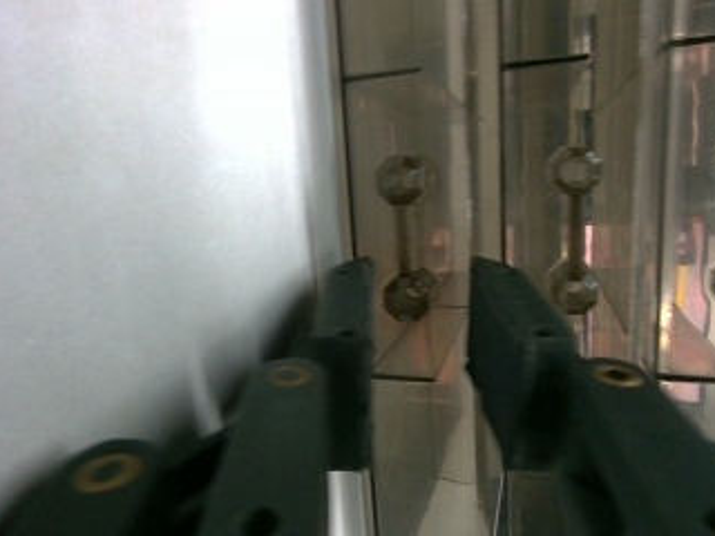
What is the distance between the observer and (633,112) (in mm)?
98

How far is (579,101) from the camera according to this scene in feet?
0.330

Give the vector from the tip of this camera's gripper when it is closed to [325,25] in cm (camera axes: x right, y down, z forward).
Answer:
(-2.1, -6.3, 0.1)

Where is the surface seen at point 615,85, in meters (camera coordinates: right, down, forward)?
(0.054, -0.038, 0.098)

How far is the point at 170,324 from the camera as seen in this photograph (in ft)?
0.218

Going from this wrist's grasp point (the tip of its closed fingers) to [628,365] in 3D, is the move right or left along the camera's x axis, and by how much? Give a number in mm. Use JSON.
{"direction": "right", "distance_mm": 24}

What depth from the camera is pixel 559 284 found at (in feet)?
0.336

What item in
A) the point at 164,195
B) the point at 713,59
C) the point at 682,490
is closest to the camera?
the point at 682,490

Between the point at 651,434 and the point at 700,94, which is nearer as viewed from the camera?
the point at 651,434

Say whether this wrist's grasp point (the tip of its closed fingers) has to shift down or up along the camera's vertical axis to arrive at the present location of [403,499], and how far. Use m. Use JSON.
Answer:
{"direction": "down", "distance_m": 0.051}

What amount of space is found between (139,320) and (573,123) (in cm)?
9.1

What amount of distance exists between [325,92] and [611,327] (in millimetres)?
82

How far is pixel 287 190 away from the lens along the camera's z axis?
9.6cm

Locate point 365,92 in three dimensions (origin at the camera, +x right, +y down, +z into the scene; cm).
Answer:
(0.2, -3.7, 10.2)

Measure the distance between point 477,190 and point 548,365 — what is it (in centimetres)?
4.5

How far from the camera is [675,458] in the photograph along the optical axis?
0.049 metres

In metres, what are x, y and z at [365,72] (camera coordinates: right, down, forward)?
(0.002, -0.041, 0.102)

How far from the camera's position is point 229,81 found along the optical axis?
0.258ft

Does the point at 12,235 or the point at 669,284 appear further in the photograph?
the point at 669,284

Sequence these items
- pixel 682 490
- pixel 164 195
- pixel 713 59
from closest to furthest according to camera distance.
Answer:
1. pixel 682 490
2. pixel 164 195
3. pixel 713 59

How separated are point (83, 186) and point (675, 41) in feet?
0.352

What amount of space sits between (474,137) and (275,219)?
0.047 metres

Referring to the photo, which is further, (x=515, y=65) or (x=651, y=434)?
(x=515, y=65)

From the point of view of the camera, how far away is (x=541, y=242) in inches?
4.12

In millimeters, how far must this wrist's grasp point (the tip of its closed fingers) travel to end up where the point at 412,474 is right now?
43

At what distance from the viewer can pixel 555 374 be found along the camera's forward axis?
0.216ft

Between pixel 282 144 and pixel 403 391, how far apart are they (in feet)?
0.185
